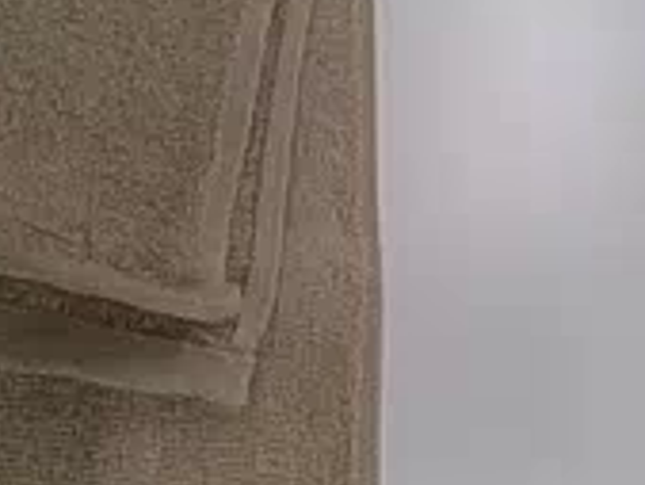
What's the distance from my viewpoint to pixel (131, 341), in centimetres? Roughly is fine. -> Approx. 23 centimetres.
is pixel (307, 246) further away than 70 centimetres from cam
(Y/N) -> N.
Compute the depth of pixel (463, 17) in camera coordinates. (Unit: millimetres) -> Approx. 329 millimetres.
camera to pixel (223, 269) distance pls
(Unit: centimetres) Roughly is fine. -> Approx. 25 centimetres.
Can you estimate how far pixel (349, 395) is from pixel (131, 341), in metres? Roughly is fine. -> Approx. 0.07 metres.
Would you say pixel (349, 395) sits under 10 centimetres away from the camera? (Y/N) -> N.
